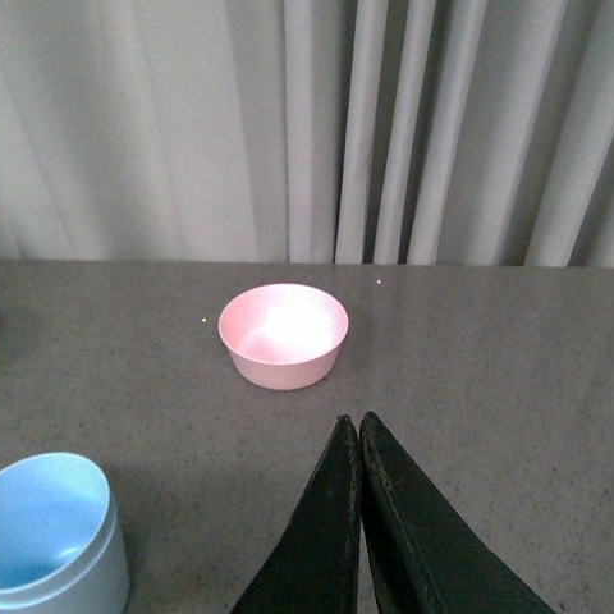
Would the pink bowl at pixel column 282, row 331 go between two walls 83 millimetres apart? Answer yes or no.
no
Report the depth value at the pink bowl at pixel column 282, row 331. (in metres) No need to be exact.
approx. 0.53 metres
